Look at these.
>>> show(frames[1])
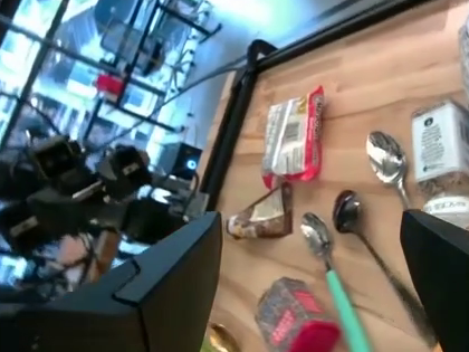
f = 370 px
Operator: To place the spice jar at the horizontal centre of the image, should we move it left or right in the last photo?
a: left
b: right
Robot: a
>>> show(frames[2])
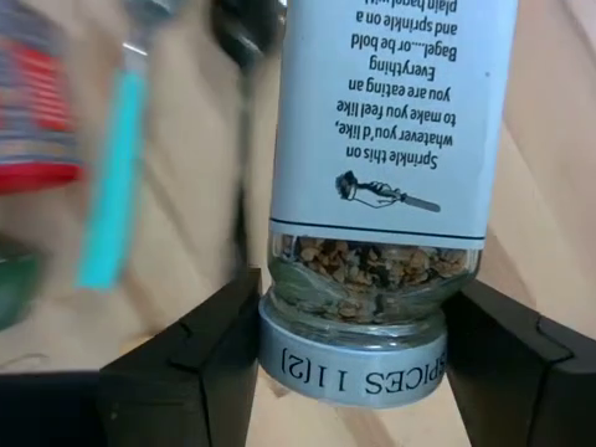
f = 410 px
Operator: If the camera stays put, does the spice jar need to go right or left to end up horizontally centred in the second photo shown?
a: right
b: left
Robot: b
